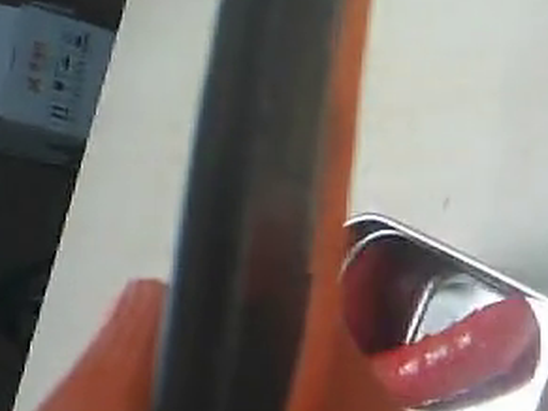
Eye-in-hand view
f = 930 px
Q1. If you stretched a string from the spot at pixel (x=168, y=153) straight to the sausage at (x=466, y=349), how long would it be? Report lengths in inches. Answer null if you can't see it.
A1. 15.6

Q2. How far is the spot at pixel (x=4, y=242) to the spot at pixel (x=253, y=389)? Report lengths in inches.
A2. 75.2

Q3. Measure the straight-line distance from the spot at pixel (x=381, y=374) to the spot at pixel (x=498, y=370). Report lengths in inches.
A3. 2.4

